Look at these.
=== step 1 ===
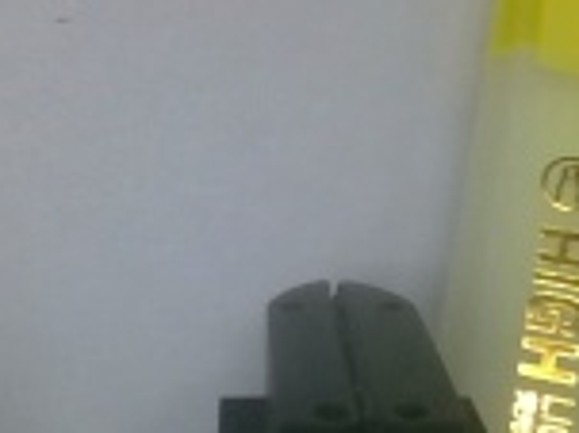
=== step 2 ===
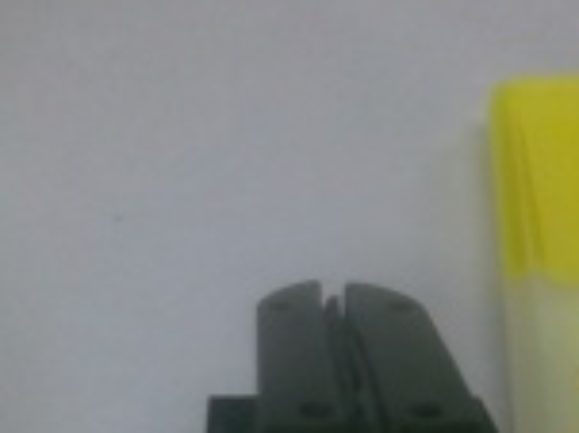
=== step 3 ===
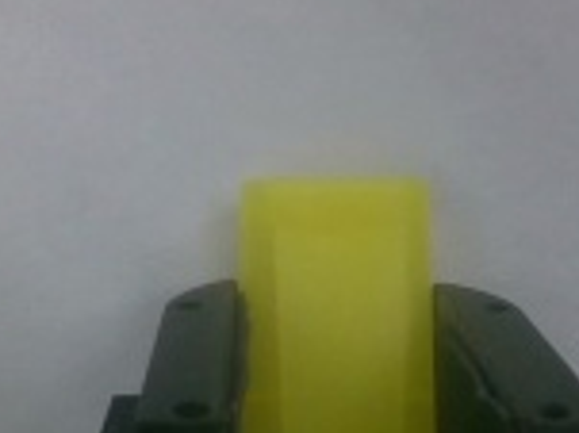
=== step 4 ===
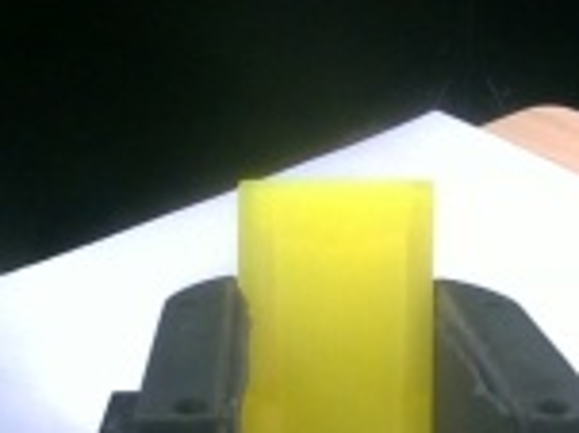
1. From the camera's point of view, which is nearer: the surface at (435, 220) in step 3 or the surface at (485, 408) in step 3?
The surface at (485, 408) in step 3.
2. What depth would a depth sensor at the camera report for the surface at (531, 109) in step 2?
Roughly 14.9 cm.
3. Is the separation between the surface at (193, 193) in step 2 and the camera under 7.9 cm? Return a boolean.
False
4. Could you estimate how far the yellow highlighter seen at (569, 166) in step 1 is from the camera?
Roughly 11.9 cm.
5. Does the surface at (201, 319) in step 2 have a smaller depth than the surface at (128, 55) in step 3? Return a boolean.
False
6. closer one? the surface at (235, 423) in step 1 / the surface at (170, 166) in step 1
The surface at (235, 423) in step 1.
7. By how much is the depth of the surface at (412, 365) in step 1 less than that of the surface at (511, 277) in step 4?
31.7 cm.
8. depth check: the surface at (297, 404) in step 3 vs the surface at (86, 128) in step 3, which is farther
The surface at (86, 128) in step 3.
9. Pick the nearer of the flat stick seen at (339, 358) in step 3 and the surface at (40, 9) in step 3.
The flat stick seen at (339, 358) in step 3.
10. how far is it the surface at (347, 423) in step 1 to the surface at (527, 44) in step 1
Roughly 7.1 cm.
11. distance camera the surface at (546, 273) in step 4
Roughly 40.1 cm.
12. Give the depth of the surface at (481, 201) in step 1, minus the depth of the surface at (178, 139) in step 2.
-5.1 cm.
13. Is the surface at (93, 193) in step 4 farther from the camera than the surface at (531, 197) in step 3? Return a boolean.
True
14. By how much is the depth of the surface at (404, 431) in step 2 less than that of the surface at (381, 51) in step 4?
95.0 cm.
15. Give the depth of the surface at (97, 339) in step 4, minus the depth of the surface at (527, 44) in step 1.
26.9 cm.
